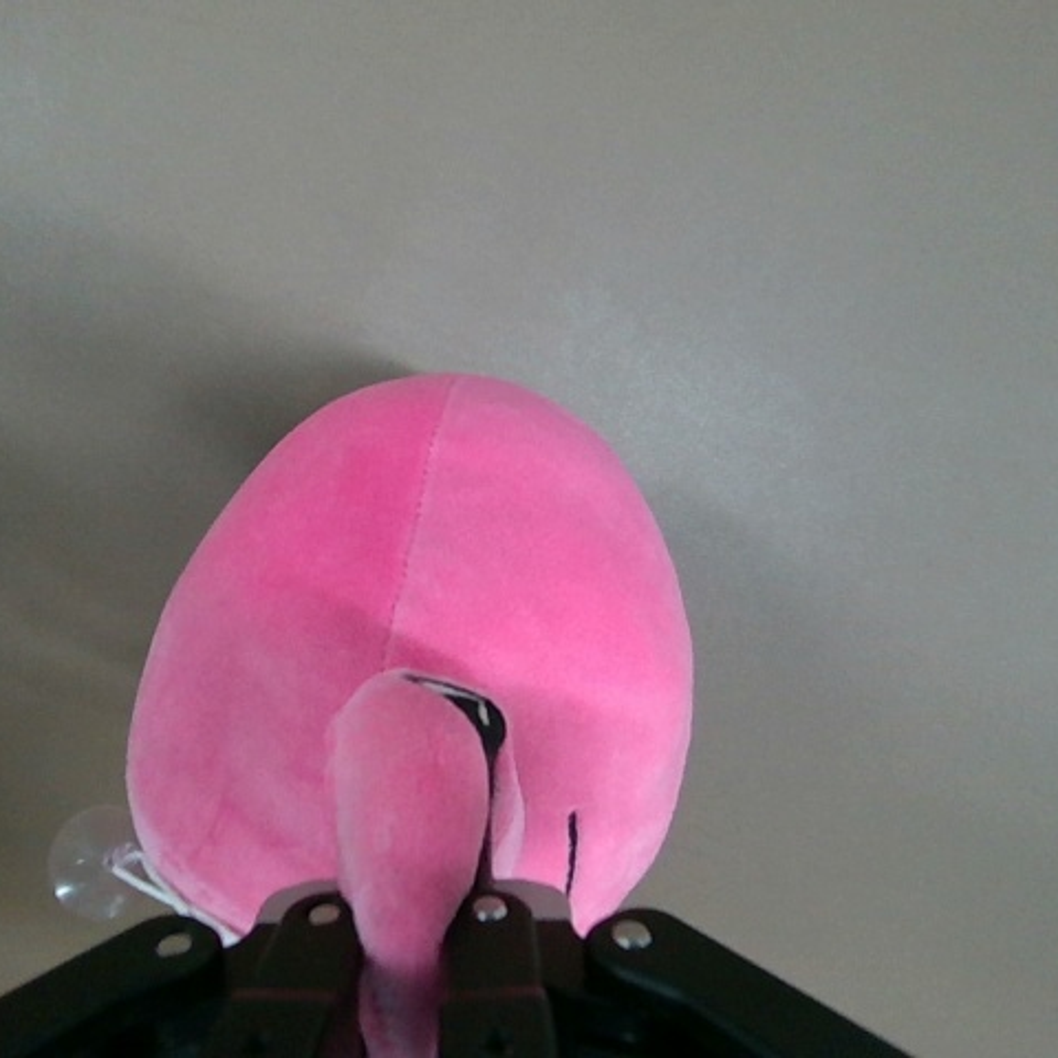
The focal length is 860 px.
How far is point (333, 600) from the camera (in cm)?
17.2
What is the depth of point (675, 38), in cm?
34.3
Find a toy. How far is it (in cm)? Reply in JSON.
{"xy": [441, 527], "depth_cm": 17.7}
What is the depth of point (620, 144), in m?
0.349
